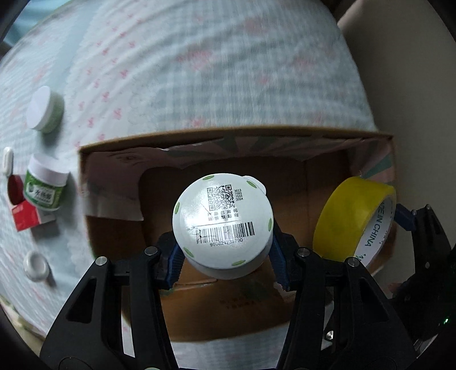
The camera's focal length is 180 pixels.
If the open cardboard box at x=114, y=182 were pushed to the left in the image, would it end up nearer the photo's centre? no
If you stood in front of the camera looking at it, would the open cardboard box at x=114, y=182 be on your left? no
